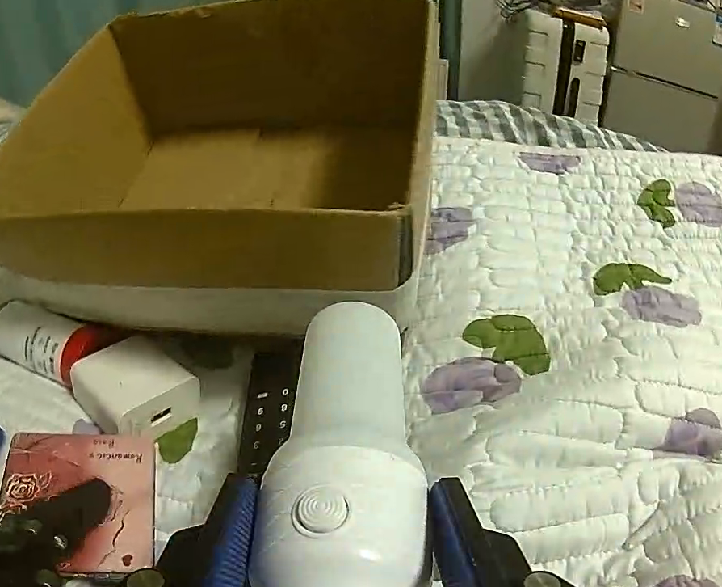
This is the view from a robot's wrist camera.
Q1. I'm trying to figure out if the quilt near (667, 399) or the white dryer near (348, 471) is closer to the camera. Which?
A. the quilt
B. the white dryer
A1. B

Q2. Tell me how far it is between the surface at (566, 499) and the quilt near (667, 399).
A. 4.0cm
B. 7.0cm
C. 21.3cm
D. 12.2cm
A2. B

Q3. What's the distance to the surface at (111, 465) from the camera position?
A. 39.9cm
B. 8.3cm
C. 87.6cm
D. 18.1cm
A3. D

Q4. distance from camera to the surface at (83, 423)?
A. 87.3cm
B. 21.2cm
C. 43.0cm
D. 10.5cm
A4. B

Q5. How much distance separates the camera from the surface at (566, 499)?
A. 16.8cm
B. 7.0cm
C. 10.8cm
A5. A

